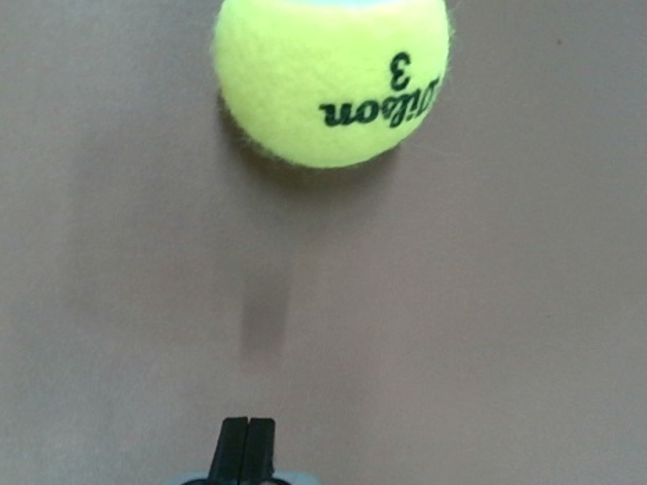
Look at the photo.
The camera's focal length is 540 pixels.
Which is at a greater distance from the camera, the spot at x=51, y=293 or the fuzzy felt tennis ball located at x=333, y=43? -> The spot at x=51, y=293
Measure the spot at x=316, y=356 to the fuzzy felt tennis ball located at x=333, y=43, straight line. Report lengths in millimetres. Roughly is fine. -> Approximately 109 mm
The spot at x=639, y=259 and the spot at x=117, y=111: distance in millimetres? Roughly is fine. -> Approximately 211 mm
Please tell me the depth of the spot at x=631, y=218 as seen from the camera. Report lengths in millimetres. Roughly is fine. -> Approximately 227 mm
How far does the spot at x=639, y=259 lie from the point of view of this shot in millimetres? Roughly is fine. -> Approximately 230 mm
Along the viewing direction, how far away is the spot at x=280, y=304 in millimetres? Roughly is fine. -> Approximately 189 mm
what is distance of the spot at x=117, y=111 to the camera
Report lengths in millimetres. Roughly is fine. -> Approximately 168 mm
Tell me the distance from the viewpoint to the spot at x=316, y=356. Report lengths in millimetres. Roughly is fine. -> Approximately 195 mm
